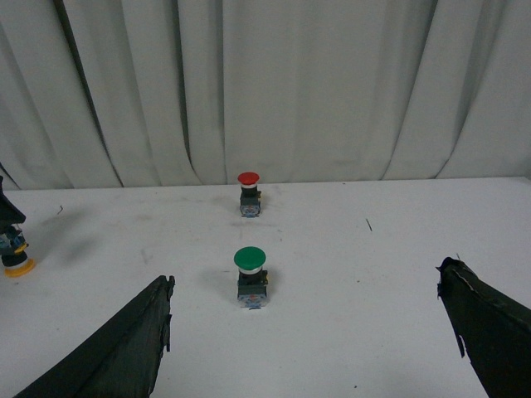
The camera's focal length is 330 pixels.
What distance is the green button from the robot's fingertips? -> 29.5 centimeters
